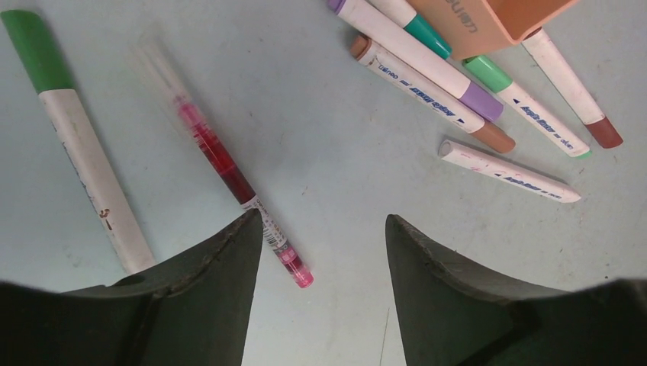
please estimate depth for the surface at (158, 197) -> Looks like 0.157 meters.
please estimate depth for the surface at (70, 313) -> Looks like 0.043 meters.
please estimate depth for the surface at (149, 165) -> Looks like 0.154 meters.
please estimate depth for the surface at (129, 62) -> Looks like 0.145 meters.
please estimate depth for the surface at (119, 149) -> Looks like 0.149 meters.
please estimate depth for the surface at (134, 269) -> Looks like 0.148 meters.
